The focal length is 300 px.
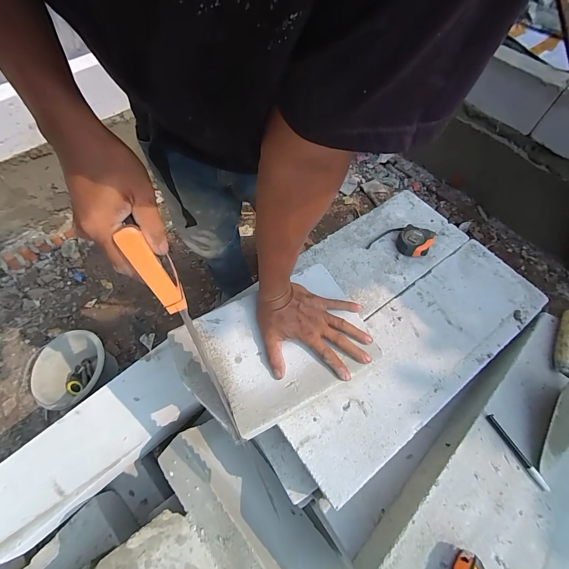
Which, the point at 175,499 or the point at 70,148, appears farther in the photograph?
the point at 175,499

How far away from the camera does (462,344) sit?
0.59 metres

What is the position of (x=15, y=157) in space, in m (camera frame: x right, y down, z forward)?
(-1.082, -0.513, 1.226)

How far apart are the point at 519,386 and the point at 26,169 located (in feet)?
5.89

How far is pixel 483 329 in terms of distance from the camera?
599mm

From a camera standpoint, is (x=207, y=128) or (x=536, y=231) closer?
(x=207, y=128)

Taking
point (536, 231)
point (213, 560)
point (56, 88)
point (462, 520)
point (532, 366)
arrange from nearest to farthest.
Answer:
point (56, 88)
point (462, 520)
point (532, 366)
point (213, 560)
point (536, 231)

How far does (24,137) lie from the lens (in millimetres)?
1201

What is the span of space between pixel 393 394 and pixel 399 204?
44.9cm

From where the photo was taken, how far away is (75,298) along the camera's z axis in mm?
1317

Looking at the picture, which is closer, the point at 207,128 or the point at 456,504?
the point at 207,128

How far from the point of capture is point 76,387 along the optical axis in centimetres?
107.8

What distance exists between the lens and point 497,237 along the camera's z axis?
1.42 m

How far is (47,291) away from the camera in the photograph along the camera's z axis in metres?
1.34

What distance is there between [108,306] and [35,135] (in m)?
0.74

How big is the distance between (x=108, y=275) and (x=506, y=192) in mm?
1815

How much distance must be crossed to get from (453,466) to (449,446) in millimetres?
36

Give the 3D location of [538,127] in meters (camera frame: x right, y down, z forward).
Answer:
(0.966, -0.597, 1.156)

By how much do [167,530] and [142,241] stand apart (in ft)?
2.15

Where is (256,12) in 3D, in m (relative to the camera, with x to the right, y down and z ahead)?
(-0.015, -0.150, 0.167)

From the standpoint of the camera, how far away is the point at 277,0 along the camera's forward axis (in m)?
0.15

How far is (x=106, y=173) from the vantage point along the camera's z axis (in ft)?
0.86

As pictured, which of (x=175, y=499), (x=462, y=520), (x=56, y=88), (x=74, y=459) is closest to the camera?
(x=56, y=88)
